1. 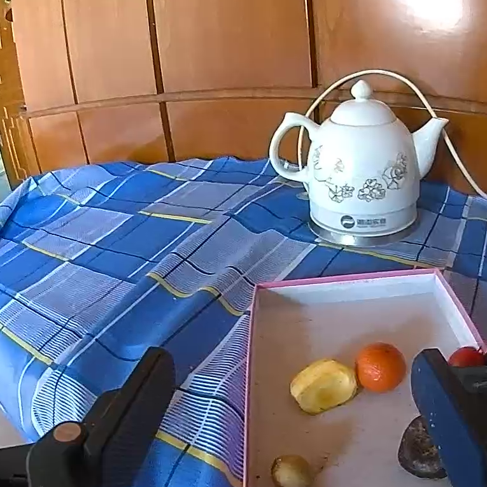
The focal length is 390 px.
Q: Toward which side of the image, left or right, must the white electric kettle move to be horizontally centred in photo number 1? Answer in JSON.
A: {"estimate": "left"}
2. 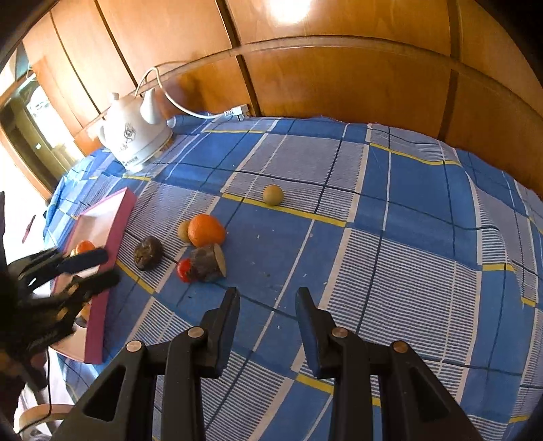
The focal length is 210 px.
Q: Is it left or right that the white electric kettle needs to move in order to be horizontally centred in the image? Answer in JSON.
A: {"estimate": "right"}
